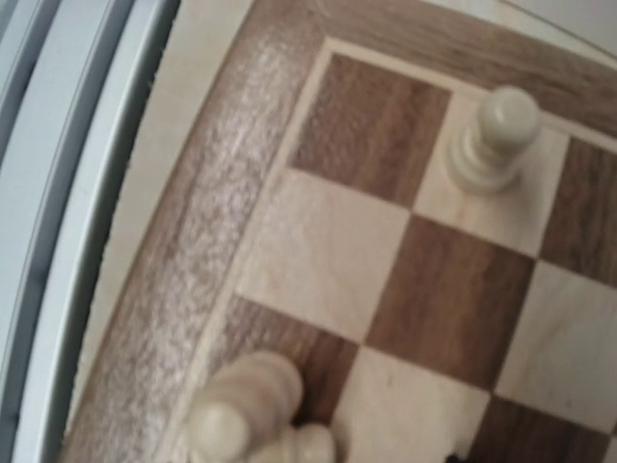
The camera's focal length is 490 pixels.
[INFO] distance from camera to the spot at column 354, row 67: 11.3 centimeters
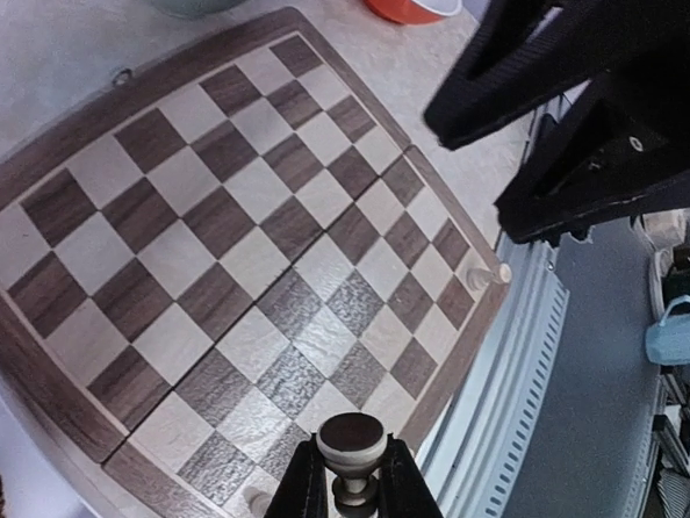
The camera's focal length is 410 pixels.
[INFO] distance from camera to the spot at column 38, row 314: 15.1 centimeters
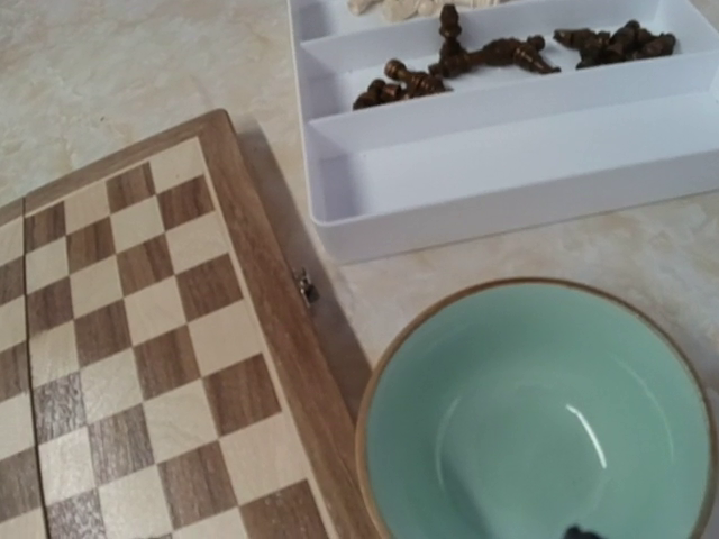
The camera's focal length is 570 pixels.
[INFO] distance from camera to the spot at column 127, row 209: 31.5 centimeters
